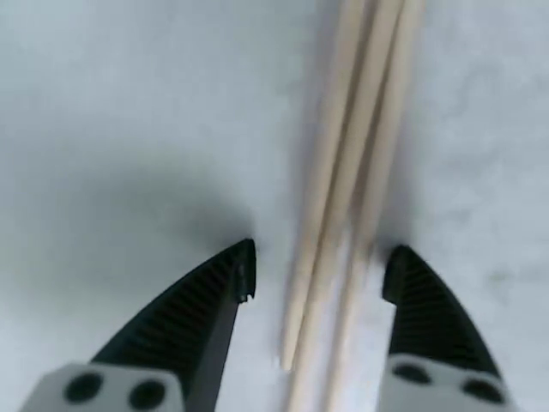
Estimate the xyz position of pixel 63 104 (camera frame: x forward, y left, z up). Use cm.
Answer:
(11.5, 6.5, 3.0)

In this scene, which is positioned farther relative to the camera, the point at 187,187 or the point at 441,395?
the point at 187,187

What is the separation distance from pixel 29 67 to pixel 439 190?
0.13 metres

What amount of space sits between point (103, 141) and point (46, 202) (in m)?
0.03

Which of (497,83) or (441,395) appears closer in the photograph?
(441,395)

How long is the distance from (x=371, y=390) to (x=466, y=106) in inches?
4.12

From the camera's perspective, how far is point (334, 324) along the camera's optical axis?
5.42 inches

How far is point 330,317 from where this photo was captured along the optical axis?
136 millimetres

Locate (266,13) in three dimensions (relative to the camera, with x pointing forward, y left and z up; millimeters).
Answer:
(108, 4, 54)

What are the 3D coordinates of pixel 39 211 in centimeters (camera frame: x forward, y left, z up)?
(12.4, 7.8, -0.2)

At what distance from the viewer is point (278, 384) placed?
14.5 centimetres

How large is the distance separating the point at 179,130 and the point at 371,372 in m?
0.11

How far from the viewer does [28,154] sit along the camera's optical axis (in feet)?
0.39

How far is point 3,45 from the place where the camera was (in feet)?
0.36

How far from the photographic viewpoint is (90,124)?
4.59 inches

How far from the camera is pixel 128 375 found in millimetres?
76

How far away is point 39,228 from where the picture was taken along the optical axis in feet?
0.41

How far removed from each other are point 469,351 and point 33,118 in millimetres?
133

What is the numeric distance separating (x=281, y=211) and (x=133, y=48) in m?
0.07

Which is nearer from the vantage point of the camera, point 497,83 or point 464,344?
point 464,344

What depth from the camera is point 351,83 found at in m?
0.11
